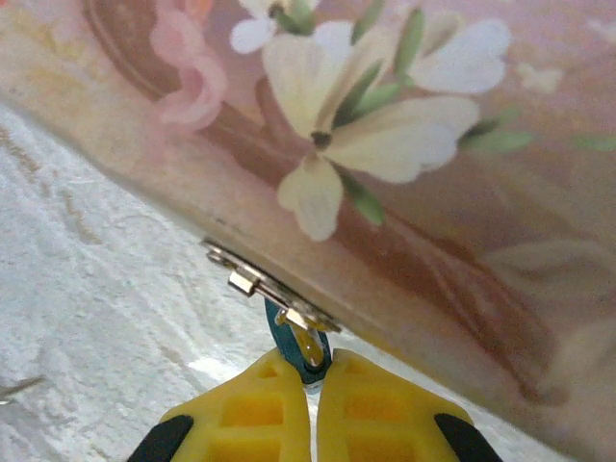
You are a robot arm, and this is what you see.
When the spot at [489, 438] and the spot at [430, 417] are compared by distance to the camera, the closer is the spot at [430, 417].
Seen from the camera, the spot at [50, 428] lies further off than the spot at [445, 406] by about 116 millimeters.
The spot at [167, 428] is at a depth of 60 millimeters.
